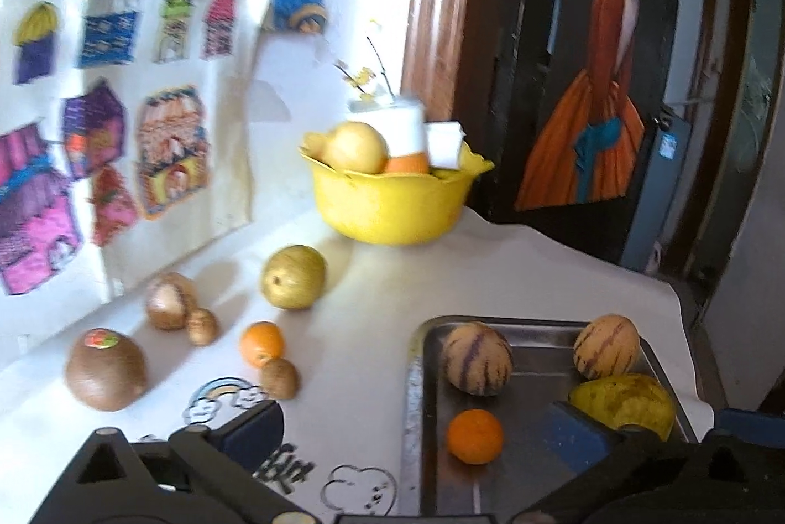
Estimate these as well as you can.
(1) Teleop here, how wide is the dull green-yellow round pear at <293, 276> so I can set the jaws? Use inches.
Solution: About 2.1 inches, judging by the image.
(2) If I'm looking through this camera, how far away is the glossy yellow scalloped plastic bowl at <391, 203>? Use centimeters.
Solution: Estimated at 38.7 centimeters.
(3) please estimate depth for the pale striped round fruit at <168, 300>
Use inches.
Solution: Approximately 11.0 inches.
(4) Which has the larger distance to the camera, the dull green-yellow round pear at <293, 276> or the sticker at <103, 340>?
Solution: The dull green-yellow round pear, I'd say.
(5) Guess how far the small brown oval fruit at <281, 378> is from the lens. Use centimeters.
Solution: Roughly 25.0 centimeters from the viewpoint.
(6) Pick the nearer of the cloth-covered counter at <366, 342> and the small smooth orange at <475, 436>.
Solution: The closer one is the small smooth orange.
